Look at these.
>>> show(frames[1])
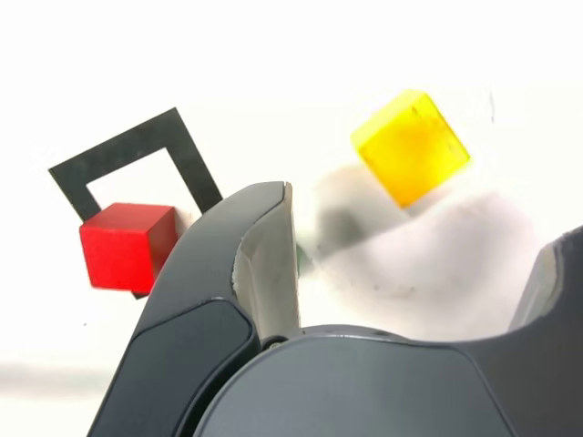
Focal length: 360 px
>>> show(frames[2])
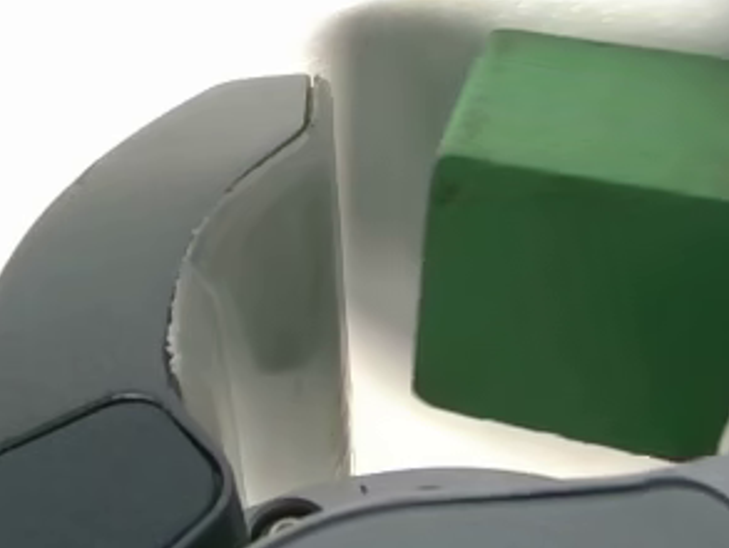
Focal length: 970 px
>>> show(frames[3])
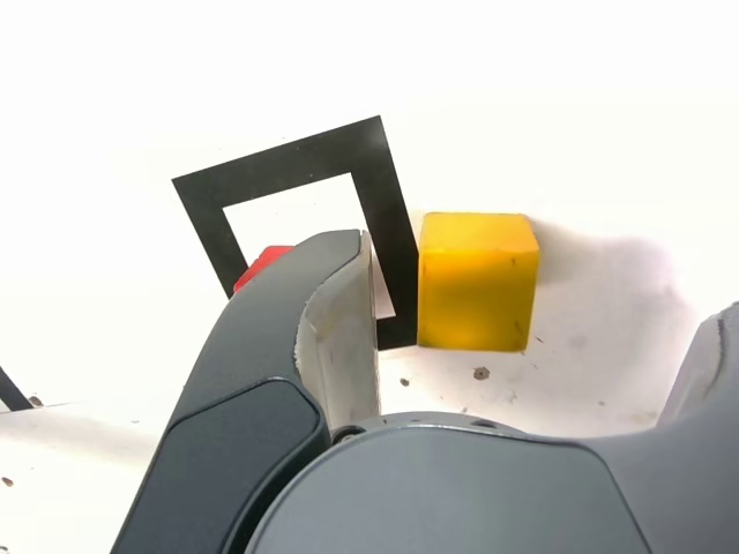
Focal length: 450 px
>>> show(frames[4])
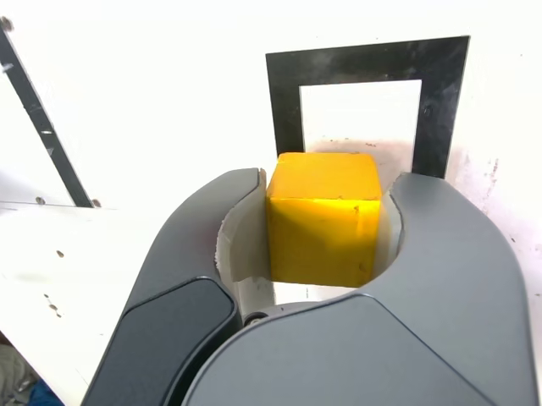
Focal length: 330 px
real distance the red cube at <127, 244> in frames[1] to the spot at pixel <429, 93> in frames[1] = 0.185 meters
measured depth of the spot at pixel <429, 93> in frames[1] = 0.192 meters
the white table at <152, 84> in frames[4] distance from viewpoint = 0.204 meters
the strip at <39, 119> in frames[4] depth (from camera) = 0.245 meters
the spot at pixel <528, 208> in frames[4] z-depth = 0.183 meters
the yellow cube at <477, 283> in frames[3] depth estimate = 0.153 meters
